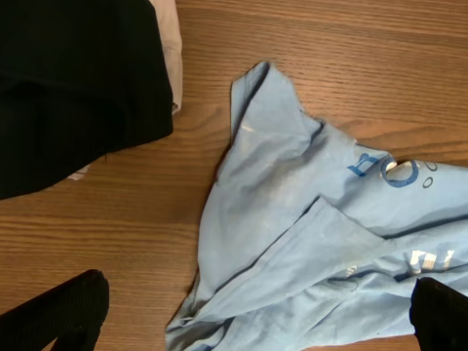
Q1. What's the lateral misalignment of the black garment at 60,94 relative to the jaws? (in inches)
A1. 4.4 in to the left.

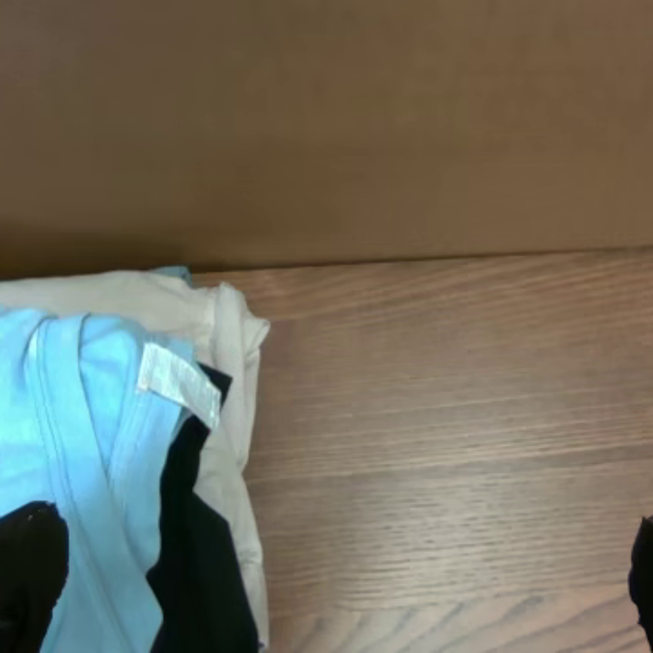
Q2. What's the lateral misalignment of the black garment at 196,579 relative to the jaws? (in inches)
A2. 3.0 in to the left.

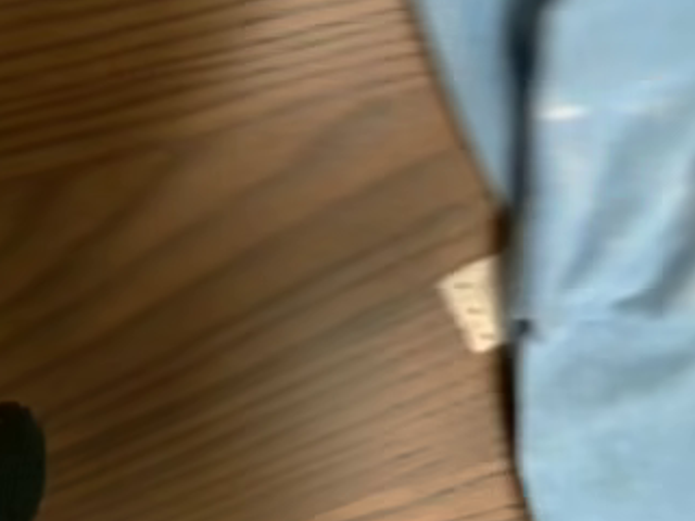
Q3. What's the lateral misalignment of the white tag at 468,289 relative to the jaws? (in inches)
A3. 0.9 in to the right.

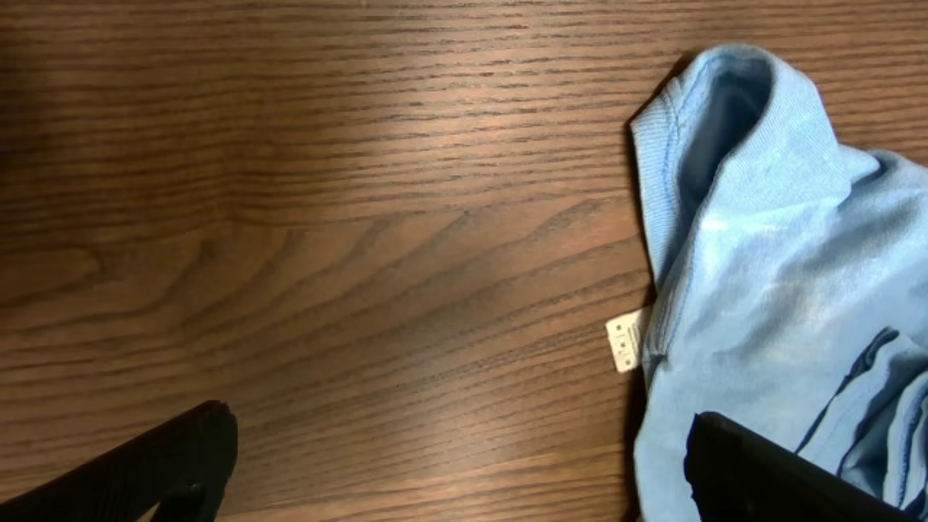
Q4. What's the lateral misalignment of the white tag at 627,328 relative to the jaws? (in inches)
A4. 2.8 in to the right.

